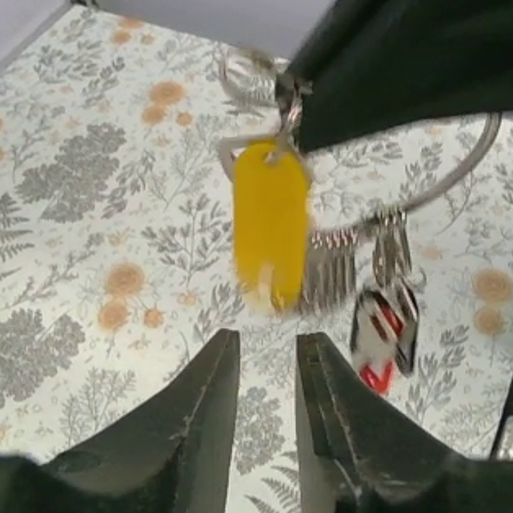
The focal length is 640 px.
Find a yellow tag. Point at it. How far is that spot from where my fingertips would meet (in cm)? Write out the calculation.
Where the fingertips would meet: at (262, 344), depth: about 14.9 cm
Yellow tag: at (272, 183), depth: about 15.6 cm
Forward = object depth - fingertip depth = 15.6 - 14.9 = 0.7 cm
Right of the fingertips: about 0.2 cm
Down from the fingertips: about -3.9 cm
Straight-line distance = sqrt(forward^2 + right^2 + down^2) = sqrt(0.7^2 + 0.2^2 + (-3.9)^2) = 4.0 cm
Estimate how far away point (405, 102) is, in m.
0.152
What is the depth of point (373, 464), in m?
0.073
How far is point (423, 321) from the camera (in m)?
0.586
